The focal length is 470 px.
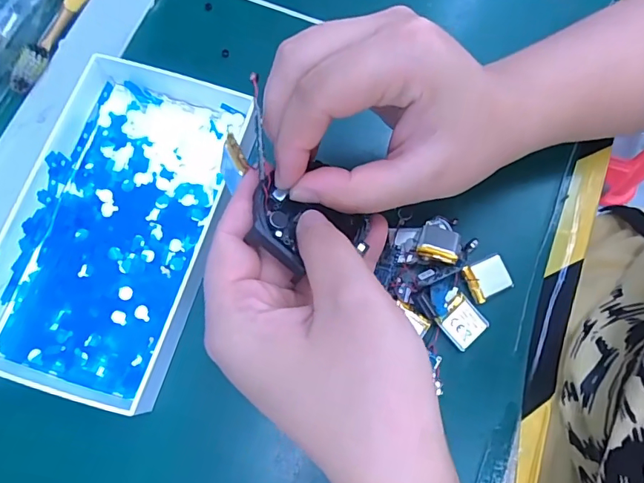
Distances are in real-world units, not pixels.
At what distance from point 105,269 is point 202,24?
16.9cm

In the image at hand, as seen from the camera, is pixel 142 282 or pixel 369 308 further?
pixel 142 282

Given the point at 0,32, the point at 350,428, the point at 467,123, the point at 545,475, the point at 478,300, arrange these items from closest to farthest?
1. the point at 350,428
2. the point at 467,123
3. the point at 478,300
4. the point at 0,32
5. the point at 545,475

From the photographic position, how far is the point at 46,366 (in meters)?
0.242

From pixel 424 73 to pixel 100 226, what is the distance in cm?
19.3

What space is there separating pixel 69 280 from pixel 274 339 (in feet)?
0.509

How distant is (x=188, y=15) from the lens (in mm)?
306

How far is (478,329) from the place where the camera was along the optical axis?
247 millimetres

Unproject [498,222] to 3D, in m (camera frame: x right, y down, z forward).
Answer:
(0.101, -0.011, 0.266)

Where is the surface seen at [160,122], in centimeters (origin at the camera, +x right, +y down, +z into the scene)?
(-9.5, -7.0, 27.5)

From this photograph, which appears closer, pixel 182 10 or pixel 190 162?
pixel 190 162

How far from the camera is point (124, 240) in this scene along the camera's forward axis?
258mm

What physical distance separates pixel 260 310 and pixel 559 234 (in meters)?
0.190

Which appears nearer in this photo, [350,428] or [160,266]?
[350,428]

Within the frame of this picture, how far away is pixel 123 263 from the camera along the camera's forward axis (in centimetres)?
25.5

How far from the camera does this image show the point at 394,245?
0.257 m

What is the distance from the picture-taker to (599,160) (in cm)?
27.4

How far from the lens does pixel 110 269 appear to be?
0.835 feet

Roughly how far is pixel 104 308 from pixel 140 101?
0.404 ft

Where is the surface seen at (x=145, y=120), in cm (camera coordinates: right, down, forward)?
(-10.4, -7.1, 27.6)

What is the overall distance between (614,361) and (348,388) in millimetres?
229

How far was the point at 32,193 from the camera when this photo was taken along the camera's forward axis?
25.1 centimetres

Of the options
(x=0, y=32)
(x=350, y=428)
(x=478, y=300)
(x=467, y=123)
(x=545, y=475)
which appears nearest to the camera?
(x=350, y=428)
